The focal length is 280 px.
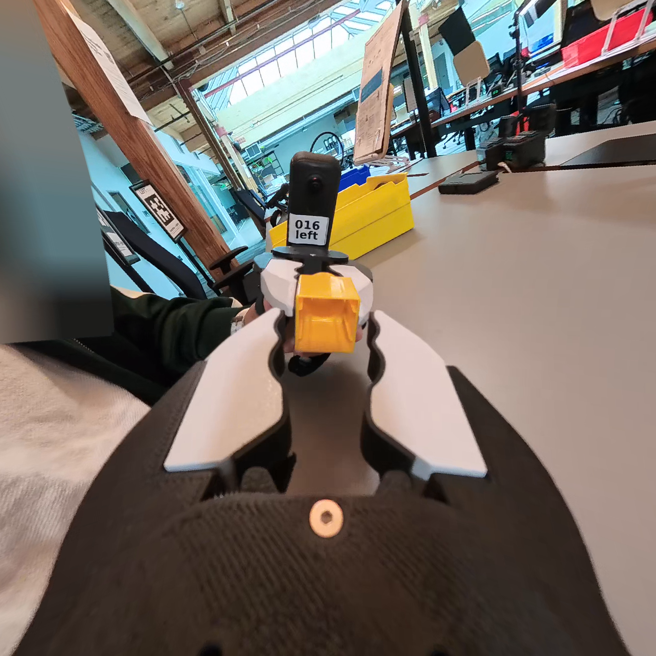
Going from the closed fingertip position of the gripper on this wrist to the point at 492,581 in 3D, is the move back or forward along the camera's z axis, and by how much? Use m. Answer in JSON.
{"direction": "back", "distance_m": 0.102}

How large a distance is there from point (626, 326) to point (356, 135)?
140.3 centimetres

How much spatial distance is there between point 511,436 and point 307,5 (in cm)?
702.9

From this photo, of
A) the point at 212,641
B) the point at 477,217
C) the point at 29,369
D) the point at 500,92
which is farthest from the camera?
the point at 500,92

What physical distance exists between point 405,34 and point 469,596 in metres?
1.831

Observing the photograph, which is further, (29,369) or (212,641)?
(29,369)

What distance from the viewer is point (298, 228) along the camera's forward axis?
0.271 metres

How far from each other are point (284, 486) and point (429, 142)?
175.7 cm

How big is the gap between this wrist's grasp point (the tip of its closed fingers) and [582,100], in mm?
2594

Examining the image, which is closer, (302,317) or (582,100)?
(302,317)

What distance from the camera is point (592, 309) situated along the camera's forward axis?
0.744 ft

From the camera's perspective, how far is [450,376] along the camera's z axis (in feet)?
0.294

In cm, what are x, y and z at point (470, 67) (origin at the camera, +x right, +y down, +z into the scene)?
(109.7, -200.0, 211.6)

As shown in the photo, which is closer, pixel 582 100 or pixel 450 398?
pixel 450 398

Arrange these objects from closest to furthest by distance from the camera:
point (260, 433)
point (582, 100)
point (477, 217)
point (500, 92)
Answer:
1. point (260, 433)
2. point (477, 217)
3. point (582, 100)
4. point (500, 92)

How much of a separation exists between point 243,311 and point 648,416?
1.134 feet

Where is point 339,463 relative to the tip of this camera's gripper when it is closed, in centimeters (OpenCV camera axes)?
(0.9, 11.2, 6.7)

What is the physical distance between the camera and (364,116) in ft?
3.897

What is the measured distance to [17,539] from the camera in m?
0.156

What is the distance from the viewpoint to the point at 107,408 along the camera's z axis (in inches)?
10.00

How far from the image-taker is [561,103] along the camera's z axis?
1.598 metres

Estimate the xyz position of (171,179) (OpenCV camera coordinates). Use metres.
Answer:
(-0.899, -0.854, 1.580)

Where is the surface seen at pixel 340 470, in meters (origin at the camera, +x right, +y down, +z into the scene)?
(0.010, 0.108, 0.208)

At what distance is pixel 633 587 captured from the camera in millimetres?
112

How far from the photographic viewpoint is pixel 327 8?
183.35 inches

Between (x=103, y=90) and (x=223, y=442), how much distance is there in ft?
6.830

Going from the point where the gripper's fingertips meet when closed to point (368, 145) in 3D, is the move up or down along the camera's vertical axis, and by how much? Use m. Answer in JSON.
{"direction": "up", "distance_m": 0.769}
